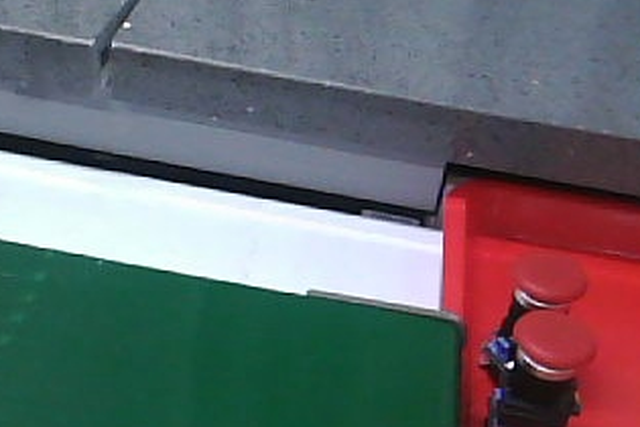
I'm curious how wide the red button located at x=551, y=277 is. Report lengths in centimetres. I'd estimate 3.5cm.
How far from the camera would you say the red button located at x=551, y=277 is in centimetres? 49.8cm.
